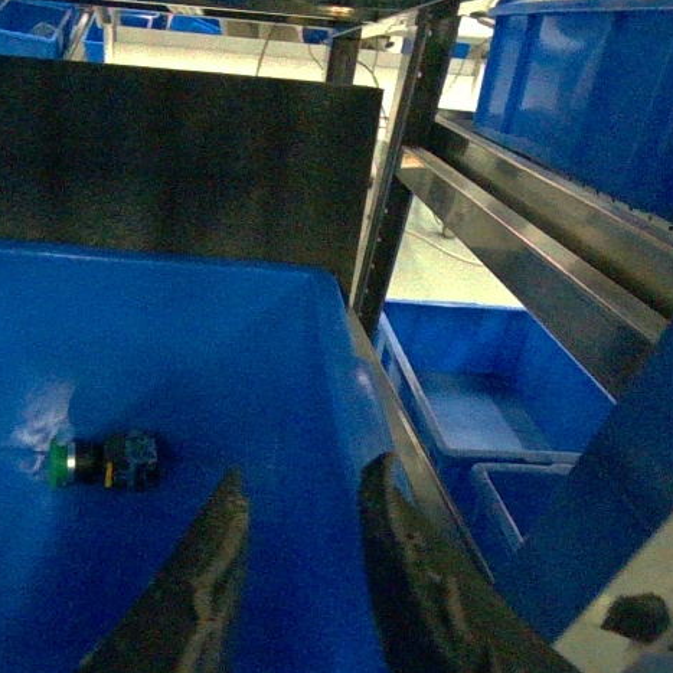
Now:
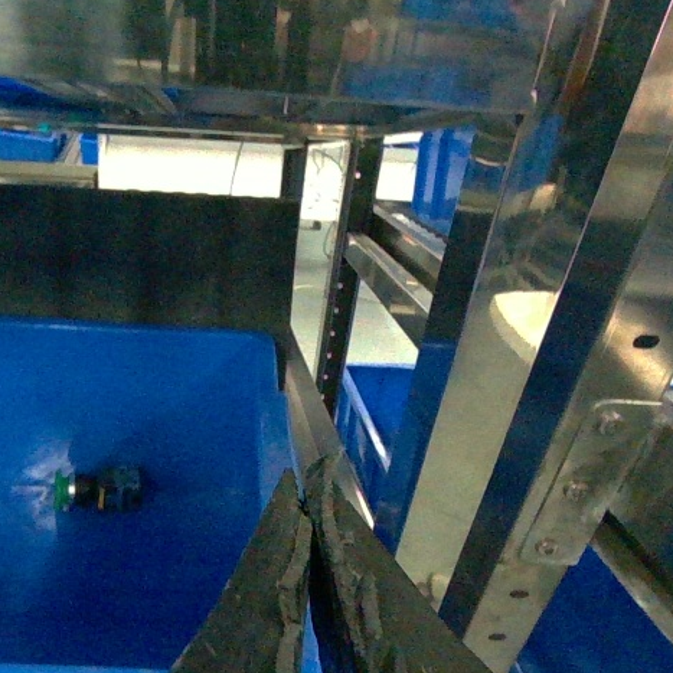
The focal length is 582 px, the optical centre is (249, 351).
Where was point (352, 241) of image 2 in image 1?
[409, 156]
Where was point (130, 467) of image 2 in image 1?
[144, 434]
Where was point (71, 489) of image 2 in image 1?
[70, 462]
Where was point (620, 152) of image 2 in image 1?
out of view
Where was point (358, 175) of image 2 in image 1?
[420, 74]
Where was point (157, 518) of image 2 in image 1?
[179, 499]
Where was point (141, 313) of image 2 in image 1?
[161, 238]
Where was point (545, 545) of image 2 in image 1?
out of view
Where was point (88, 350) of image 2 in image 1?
[91, 287]
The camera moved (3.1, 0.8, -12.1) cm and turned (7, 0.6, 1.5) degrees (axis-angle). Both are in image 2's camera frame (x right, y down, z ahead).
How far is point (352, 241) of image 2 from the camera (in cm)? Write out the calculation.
Same point in image 1: (409, 156)
Lens distortion: small
Without the rotation = (409, 156) rotated by (-7, -0.6, -1.5) degrees = (393, 229)
Parallax in x = 393 - 352 = 41 px
Pixels from centre = 393 - 249 = 144 px
Depth = (focal length * move right - pixels from centre * move ahead) / parallax = (582 * 3.1 - 144 * (-12.1)) / 41 = (1804.2 - (-1742.4)) / 41 = 3546.6 / 41 = 86.5 cm
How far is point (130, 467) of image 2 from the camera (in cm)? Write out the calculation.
Same point in image 1: (144, 434)
Lens distortion: small
Without the rotation = (144, 434) rotated by (-7, -0.6, -1.5) degrees = (138, 511)
Parallax in y = 511 - 467 = 44 px
Pixels from centre = 511 - 351 = 160 px
Depth = (focal length * move down - pixels from centre * move ahead) / parallax = (582 * 0.8 - 160 * (-12.1)) / 44 = (465.6 - (-1936)) / 44 = 2401.6 / 44 = 54.6 cm
